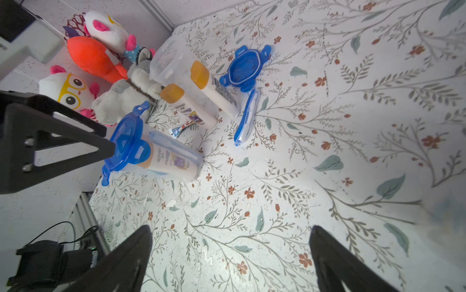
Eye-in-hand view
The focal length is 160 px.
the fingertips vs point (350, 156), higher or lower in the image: lower
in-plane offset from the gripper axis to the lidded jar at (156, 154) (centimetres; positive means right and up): (-11.8, -4.0)
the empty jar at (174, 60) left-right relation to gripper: left
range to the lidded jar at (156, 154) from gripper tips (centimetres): 20.0
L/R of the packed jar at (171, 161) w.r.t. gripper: left
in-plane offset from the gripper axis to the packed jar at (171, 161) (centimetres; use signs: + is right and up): (-10.3, -6.3)
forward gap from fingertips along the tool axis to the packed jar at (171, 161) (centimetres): 17.2
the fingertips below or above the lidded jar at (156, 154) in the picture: below
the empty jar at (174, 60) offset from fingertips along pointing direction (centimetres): 22.1
